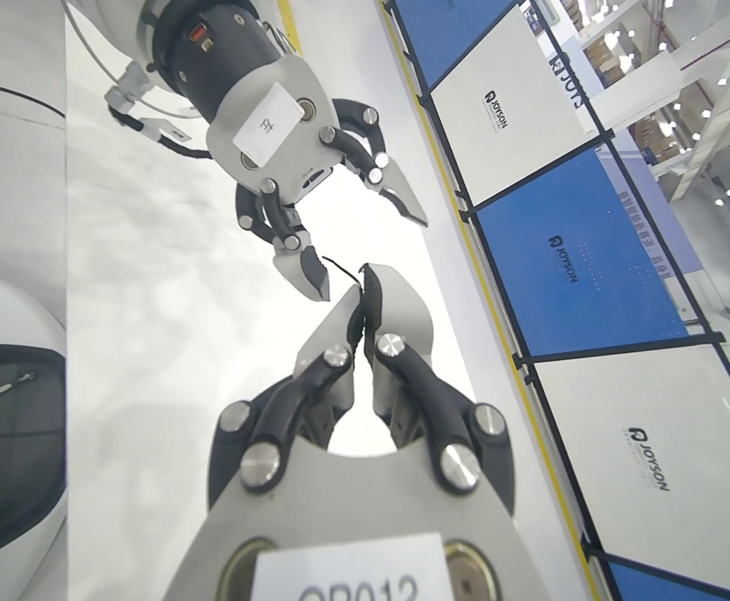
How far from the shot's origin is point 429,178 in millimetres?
2215

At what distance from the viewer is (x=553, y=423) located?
201.2 centimetres

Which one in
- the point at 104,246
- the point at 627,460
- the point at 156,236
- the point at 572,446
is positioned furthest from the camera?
the point at 572,446

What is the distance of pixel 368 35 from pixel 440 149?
1191 mm

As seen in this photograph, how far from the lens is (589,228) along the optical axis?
6.074ft

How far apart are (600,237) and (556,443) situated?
5.132 ft

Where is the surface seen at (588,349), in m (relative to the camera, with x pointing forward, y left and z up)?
(1.913, -1.661, -0.353)

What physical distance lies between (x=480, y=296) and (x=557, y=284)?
57.3 centimetres

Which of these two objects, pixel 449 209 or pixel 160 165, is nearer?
pixel 160 165

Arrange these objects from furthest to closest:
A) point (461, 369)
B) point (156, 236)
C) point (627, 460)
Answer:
point (627, 460) → point (461, 369) → point (156, 236)

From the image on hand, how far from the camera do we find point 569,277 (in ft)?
6.450

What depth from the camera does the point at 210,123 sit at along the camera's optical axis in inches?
5.51

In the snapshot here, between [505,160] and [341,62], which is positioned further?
[505,160]

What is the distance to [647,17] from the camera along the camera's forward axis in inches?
118.78

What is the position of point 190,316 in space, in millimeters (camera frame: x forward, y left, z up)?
(266, 176, -16)

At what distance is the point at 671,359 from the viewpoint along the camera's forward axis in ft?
4.962

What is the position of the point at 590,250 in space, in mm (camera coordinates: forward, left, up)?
(1859, -1662, 376)

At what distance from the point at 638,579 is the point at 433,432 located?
295.0 cm

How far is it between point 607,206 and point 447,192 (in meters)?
1.151

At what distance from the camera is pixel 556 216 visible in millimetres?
1984

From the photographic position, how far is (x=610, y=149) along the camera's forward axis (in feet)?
5.622

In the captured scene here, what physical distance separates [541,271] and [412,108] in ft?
6.303

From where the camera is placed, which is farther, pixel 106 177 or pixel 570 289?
pixel 570 289
